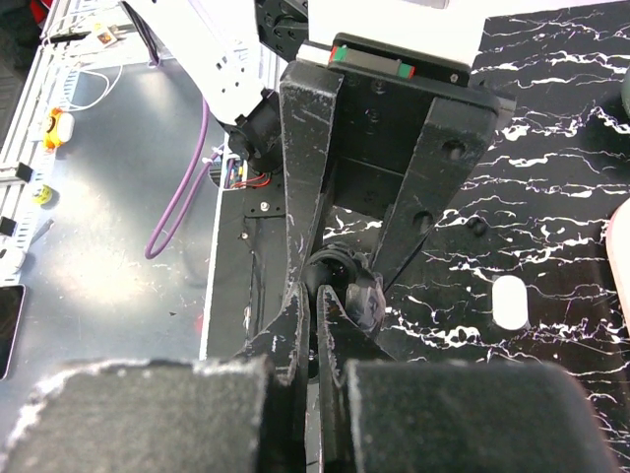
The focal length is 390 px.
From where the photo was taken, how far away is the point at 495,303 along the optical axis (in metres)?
0.495

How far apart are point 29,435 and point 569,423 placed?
4.3cm

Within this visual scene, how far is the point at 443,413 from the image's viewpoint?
0.101ft

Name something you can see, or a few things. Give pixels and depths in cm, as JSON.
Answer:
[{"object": "charging case", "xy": [511, 301], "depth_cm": 49.1}]

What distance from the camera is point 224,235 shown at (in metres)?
0.593

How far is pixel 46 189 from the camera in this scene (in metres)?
0.678

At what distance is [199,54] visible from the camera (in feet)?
1.382

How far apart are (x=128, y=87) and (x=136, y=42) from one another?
11.5cm

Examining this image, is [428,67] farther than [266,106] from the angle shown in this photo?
No

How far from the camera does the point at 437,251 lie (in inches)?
21.06

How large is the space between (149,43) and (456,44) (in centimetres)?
77.6

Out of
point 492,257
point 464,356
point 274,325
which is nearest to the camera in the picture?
point 274,325

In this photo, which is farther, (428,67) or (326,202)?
(326,202)

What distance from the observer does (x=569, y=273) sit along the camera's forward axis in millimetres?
496

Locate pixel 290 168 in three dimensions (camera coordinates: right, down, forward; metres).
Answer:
(-0.011, -0.029, 0.154)

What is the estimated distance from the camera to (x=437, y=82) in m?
0.128

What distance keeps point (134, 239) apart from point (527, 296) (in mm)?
586

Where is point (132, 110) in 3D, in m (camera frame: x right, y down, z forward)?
(-0.350, -0.244, 0.719)
